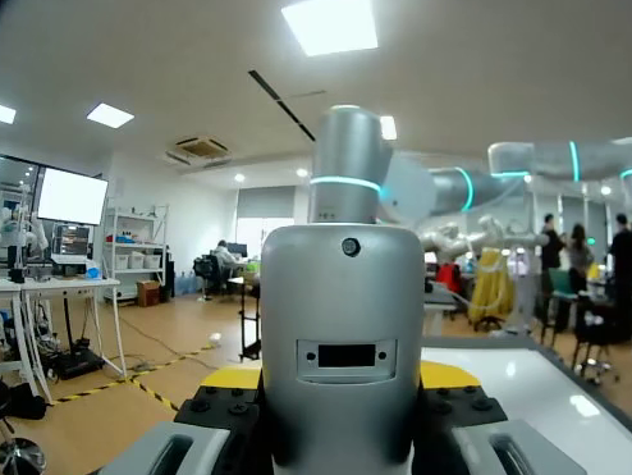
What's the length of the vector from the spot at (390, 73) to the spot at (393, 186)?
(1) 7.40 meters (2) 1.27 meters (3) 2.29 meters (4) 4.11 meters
(3) 2.29 meters
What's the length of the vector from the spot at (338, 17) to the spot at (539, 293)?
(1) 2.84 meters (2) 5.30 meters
(1) 2.84 meters
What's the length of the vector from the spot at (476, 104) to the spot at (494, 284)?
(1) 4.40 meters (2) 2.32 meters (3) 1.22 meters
(2) 2.32 meters
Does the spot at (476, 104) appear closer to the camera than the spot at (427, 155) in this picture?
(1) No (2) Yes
(2) Yes
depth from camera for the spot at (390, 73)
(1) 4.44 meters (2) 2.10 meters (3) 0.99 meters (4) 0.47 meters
(2) 2.10 meters
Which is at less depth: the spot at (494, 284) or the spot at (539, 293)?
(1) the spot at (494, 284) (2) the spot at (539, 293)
(2) the spot at (539, 293)
